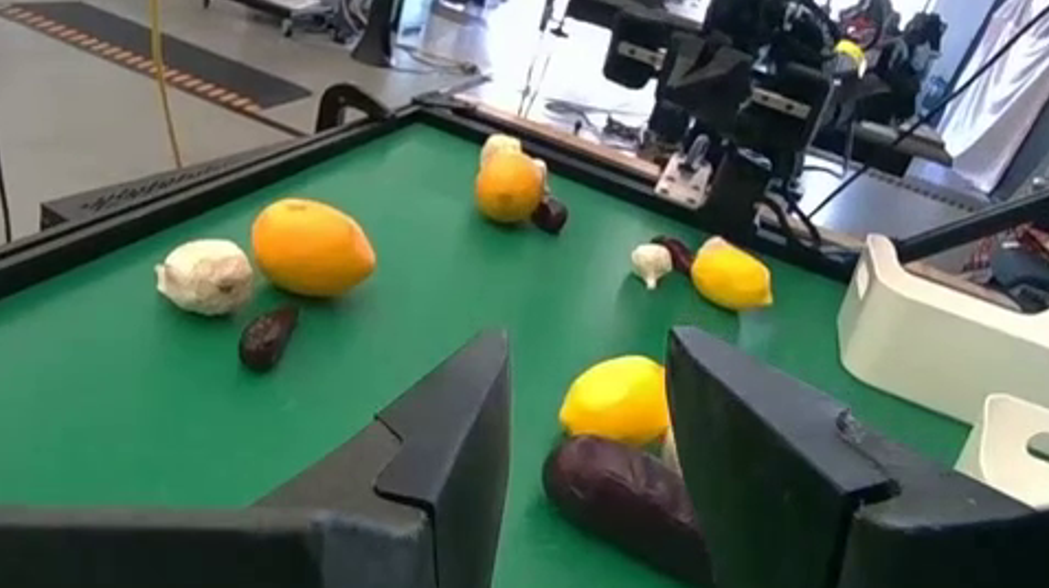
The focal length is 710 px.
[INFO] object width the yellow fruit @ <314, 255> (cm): 6.8
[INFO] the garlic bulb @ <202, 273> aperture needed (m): 0.048
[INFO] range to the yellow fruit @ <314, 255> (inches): 16.6
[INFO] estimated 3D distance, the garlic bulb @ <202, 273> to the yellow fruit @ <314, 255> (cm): 6.3
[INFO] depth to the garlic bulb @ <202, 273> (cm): 38.7
